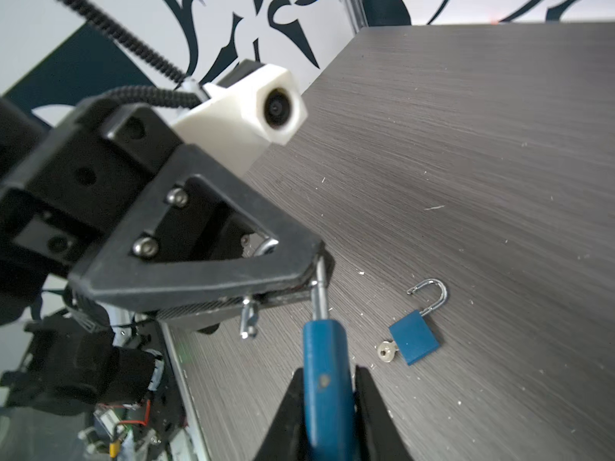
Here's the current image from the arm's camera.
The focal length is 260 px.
**Tell me whether the jaws would still fall short of the padlock at (414, 340) once pushed 50 mm along their axis. (yes/no)**
yes

**is the padlock at (414, 340) on the gripper's right side
(yes/no)**
yes

